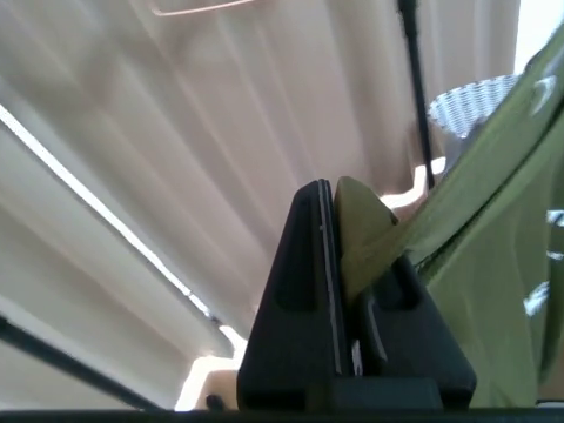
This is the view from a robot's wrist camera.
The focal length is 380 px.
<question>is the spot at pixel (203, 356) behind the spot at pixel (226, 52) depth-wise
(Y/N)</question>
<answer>Y</answer>
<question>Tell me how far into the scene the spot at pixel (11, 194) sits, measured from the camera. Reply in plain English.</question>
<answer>Around 668 mm.</answer>
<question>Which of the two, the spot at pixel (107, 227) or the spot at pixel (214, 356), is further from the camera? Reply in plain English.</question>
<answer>It would be the spot at pixel (214, 356).</answer>
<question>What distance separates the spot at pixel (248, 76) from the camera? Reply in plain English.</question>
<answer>795 mm.</answer>
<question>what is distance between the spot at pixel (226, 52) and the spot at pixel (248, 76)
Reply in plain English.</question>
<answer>Just about 69 mm.</answer>
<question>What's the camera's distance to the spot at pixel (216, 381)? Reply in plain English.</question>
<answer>Its depth is about 1120 mm.</answer>
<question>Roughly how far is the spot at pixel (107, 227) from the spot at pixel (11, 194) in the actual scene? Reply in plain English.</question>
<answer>Around 173 mm, point to point.</answer>
